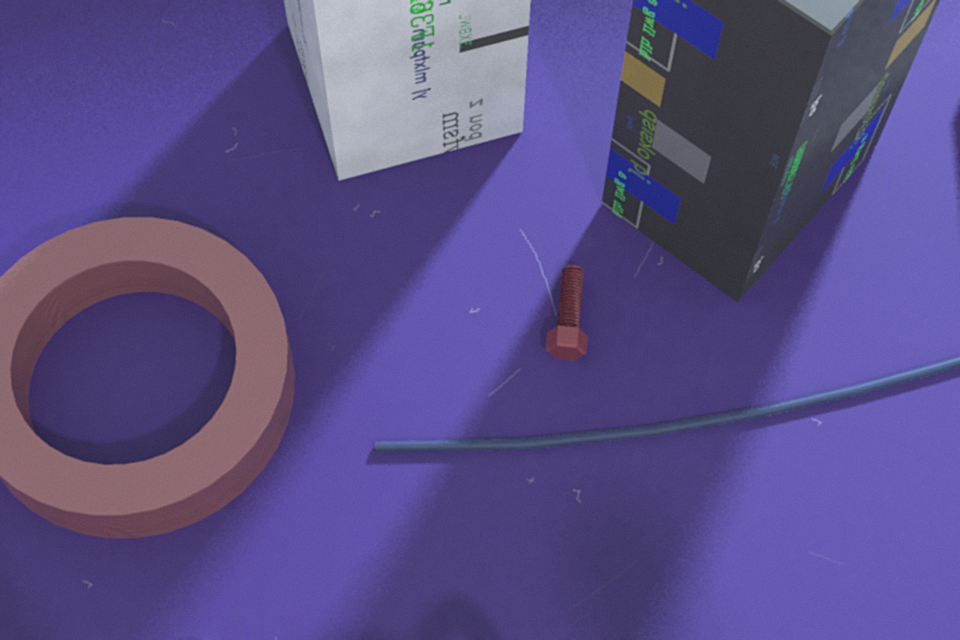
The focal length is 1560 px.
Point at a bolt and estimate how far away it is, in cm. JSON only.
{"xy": [567, 327], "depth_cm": 54.6}
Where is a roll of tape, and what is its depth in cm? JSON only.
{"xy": [189, 468], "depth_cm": 51.0}
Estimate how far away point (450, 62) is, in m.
0.540
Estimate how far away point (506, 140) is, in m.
0.595
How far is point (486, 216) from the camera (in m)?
0.580
